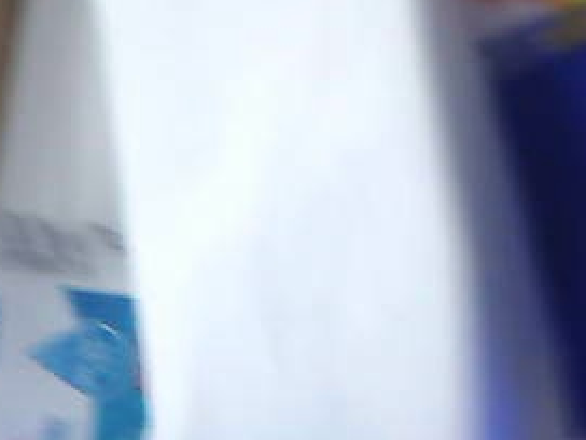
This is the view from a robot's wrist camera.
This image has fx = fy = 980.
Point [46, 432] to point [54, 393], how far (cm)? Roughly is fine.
1 centimeter
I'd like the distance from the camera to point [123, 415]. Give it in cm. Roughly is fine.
26 centimeters
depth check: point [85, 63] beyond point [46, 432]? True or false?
true
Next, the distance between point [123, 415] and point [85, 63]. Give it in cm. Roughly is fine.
15 centimeters
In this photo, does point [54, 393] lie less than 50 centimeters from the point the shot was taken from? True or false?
true
